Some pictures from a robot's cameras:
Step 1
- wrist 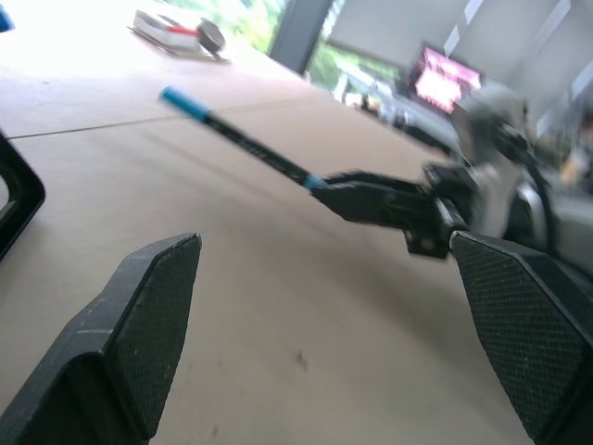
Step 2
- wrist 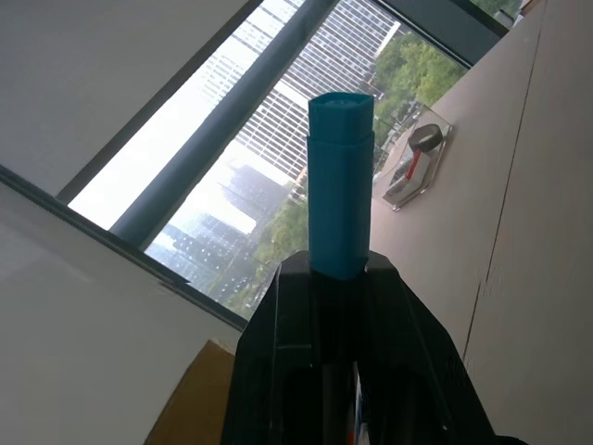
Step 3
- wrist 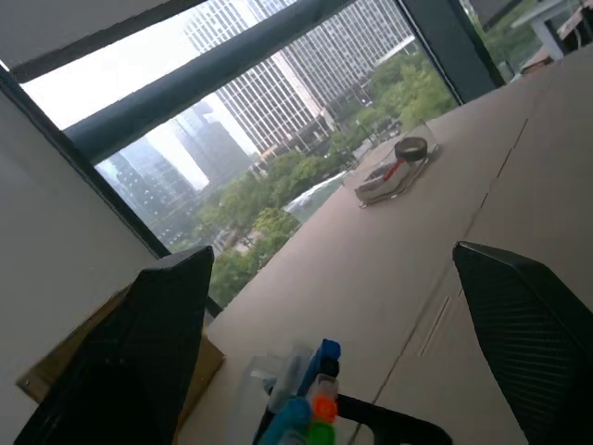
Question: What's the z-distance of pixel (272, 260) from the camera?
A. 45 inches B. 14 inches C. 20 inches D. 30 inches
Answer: D.

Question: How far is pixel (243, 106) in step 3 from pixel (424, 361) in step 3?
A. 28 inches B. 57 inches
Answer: B.

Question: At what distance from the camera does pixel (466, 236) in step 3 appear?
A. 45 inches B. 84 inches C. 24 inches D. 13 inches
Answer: D.

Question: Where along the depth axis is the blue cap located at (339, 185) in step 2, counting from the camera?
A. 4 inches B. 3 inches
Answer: B.

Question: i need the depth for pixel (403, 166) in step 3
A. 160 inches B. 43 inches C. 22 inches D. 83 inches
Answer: C.

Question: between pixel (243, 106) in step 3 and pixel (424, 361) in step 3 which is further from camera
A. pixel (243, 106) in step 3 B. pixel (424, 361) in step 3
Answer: A.

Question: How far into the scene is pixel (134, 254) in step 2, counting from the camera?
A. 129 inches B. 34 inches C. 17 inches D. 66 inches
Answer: B.

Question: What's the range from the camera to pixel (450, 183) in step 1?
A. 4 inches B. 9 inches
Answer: B.

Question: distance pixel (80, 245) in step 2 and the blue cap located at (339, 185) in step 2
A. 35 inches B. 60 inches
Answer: A.

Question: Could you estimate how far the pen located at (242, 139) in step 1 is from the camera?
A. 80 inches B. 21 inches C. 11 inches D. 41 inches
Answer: C.

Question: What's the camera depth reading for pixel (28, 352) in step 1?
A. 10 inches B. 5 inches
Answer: B.

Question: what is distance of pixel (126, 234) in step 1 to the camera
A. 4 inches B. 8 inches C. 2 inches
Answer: B.

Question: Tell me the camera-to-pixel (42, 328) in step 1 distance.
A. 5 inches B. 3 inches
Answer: A.

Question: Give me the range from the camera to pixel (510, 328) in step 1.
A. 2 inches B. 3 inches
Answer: B.

